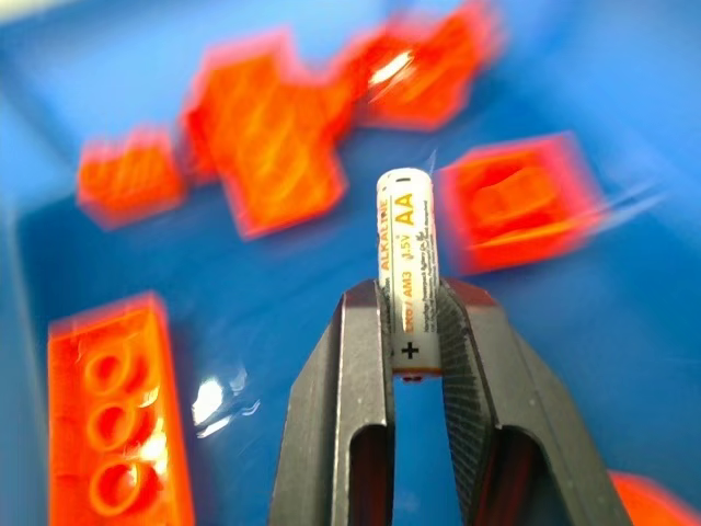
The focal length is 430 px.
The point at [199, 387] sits 5.0 inches from the camera.
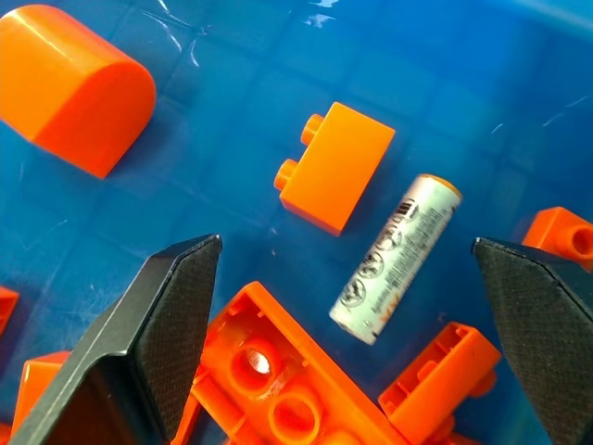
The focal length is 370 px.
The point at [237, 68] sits 5.0 inches from the camera.
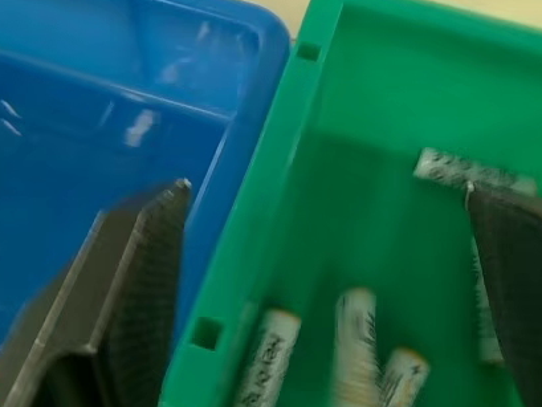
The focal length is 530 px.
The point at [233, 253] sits 5.2 inches from the camera.
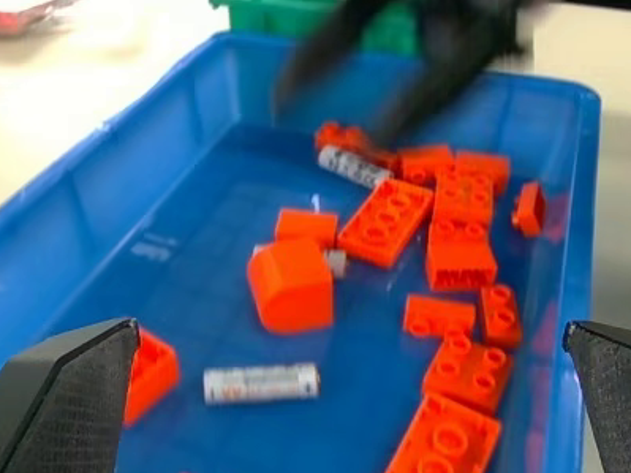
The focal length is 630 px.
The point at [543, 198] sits 13.2 inches from the camera.
